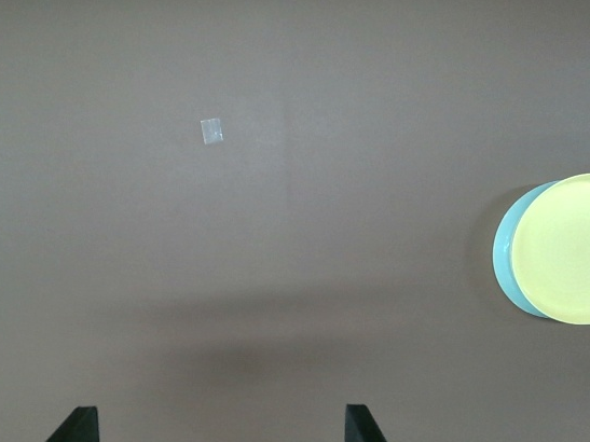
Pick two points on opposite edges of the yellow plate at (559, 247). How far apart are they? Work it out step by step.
Real size ≈ 16.2 cm
Opposite edges: (550, 187), (550, 316)
Size in pixels = 316 − 187 = 129 px
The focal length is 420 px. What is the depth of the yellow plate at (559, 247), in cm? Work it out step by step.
Depth = focal length × real size / size in pixels = 420 × 16.2 / 129 = 52.7 cm
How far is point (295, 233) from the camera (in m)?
0.55
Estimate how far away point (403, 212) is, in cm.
53.9
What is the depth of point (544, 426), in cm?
57.0
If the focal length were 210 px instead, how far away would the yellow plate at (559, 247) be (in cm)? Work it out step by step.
Depth = focal length × real size / size in pixels = 210 × 16.2 / 129 = 26.4 cm
